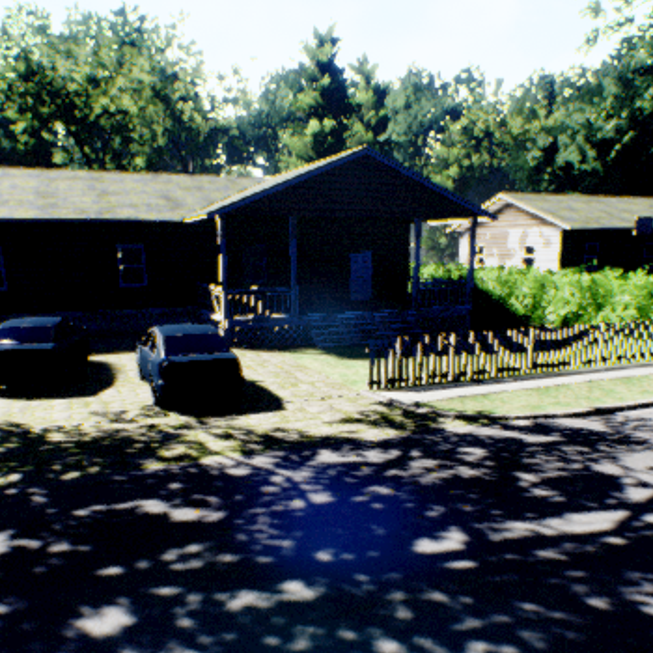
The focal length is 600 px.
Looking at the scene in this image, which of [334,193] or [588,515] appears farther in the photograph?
[334,193]

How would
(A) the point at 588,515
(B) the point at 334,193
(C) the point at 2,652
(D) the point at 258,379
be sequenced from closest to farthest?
(C) the point at 2,652, (A) the point at 588,515, (D) the point at 258,379, (B) the point at 334,193

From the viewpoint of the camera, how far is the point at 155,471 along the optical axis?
918 centimetres

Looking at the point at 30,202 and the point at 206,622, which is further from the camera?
the point at 30,202

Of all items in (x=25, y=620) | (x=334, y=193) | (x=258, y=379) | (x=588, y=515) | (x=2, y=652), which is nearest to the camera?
(x=2, y=652)

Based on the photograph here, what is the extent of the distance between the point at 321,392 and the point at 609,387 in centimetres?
699

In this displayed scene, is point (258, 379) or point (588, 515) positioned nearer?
point (588, 515)

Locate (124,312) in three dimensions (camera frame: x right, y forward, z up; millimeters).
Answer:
(-8111, 24189, 454)

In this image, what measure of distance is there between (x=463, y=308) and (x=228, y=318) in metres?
9.58

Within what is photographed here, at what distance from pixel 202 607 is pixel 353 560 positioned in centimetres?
177

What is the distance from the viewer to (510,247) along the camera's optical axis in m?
40.8

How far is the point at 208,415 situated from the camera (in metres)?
12.5

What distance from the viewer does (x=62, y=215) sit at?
22.0m

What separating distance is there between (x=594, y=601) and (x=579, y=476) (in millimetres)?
3519

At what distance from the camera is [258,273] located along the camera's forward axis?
36.4 meters

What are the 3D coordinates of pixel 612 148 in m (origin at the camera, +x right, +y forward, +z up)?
(25.79, 56.55, 15.66)

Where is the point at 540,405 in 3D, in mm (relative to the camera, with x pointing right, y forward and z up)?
(4602, 12755, -1748)

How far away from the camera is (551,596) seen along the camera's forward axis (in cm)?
573

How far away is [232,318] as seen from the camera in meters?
20.8

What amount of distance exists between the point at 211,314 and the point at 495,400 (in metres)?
12.1

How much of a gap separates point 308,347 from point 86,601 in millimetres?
15713

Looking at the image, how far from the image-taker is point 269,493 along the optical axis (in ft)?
27.3

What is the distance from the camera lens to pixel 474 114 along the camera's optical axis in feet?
255
